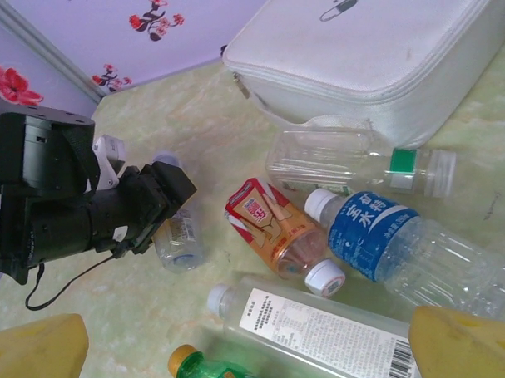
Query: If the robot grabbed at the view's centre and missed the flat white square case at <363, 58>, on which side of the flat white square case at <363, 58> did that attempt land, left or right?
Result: Left
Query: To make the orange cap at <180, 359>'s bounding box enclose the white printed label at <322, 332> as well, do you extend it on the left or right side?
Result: Right
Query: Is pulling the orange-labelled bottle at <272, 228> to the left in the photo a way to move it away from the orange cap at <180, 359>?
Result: No
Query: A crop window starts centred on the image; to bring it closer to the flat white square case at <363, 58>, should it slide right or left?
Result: Right
